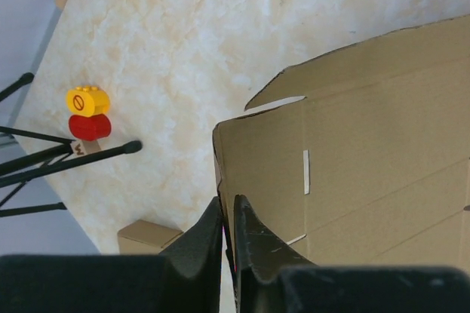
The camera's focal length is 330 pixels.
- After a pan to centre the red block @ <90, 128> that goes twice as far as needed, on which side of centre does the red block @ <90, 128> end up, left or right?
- Right.
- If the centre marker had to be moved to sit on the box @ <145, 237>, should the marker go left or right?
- Left.
